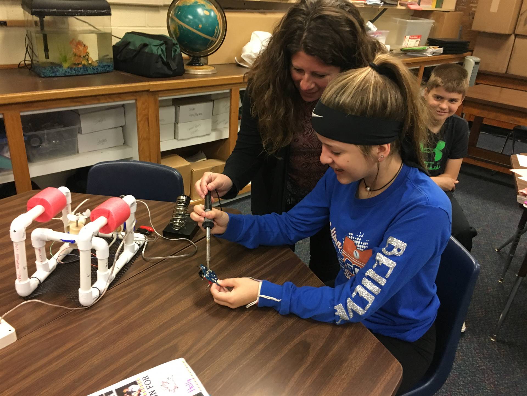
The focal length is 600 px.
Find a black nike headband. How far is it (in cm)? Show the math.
Pixel: (356, 123)
Endpoints: (313, 128), (401, 122)
Apparent size = √((401 - 313)² + (128 - 122)²) = 88 px
True size ≈ 21.2 cm
Depth = focal length × true size / apparent size = 600 × 21.2 / 88 = 144.5 cm
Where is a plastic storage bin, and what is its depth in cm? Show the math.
Pixel: (406, 30)
Endpoints: (379, 29), (429, 30)
Apparent size = √((429 - 379)² + (30 - 29)²) = 50 px
True size ≈ 36.6 cm
Depth = focal length × true size / apparent size = 600 × 36.6 / 50 = 439.2 cm
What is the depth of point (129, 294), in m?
1.446
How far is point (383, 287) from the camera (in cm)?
140.0
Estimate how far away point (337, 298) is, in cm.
141.4
